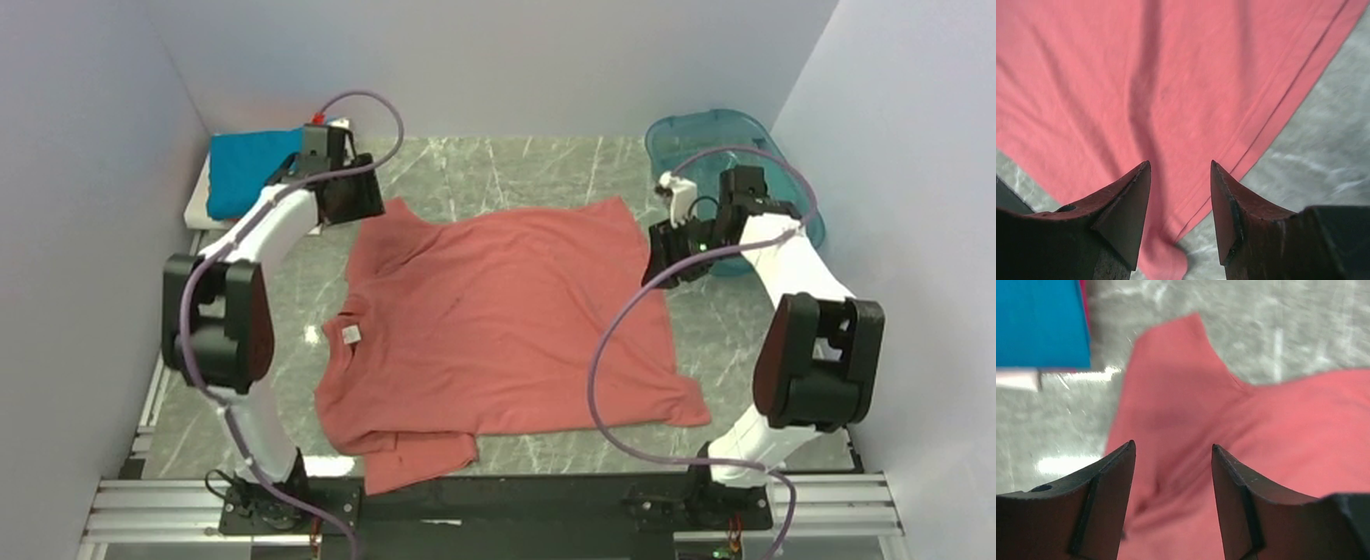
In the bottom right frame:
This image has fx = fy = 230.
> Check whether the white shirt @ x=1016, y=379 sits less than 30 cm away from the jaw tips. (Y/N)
Y
